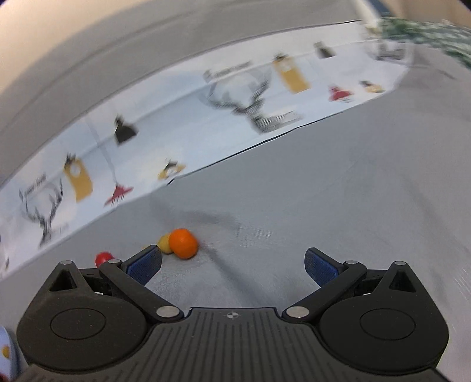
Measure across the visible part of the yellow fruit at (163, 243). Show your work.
Real span ≈ 2.4 cm
Opposite edges: (163, 235), (165, 254)
Apparent span = sqrt((165 - 163)^2 + (254 - 235)^2) = 19 px
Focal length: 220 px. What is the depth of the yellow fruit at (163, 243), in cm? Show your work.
Depth = focal length * real span / apparent span = 220 * 2.4 / 19 = 27.8 cm
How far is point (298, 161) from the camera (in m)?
0.339
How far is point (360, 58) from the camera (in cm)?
53.4
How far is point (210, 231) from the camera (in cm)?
27.0
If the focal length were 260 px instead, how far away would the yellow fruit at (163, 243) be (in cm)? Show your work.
Depth = focal length * real span / apparent span = 260 * 2.4 / 19 = 32.8 cm
